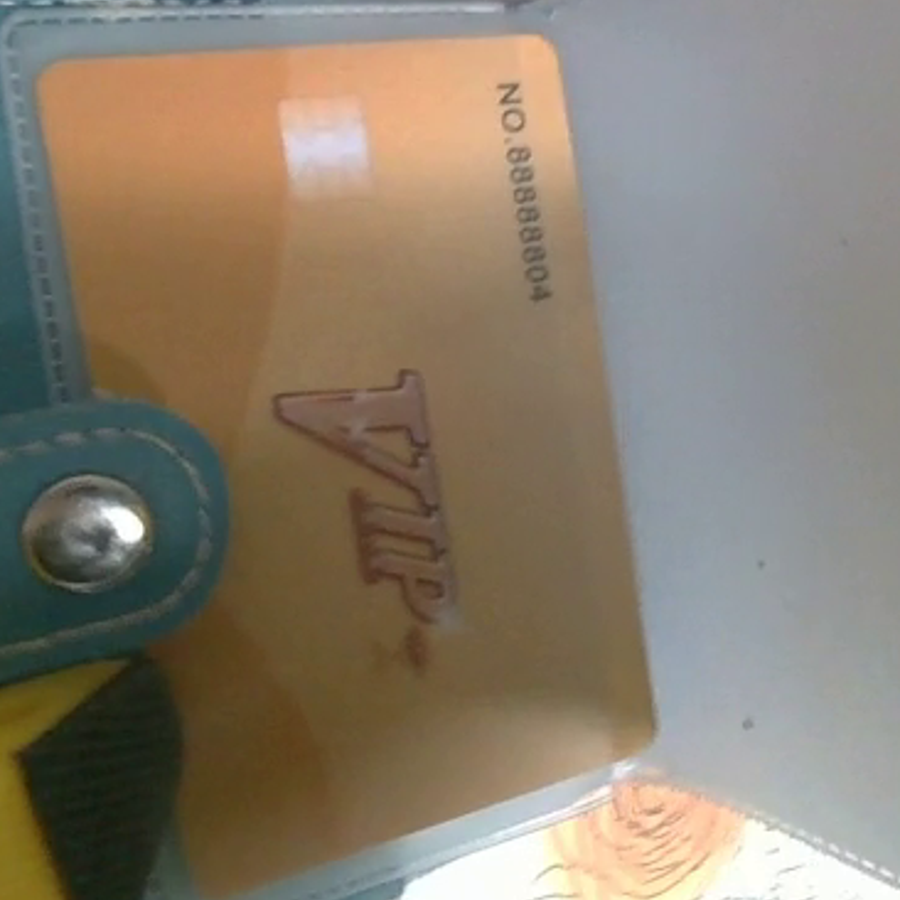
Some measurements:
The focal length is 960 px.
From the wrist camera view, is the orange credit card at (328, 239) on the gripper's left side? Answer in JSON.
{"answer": true}
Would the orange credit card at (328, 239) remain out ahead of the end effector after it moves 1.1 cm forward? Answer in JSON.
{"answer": true}
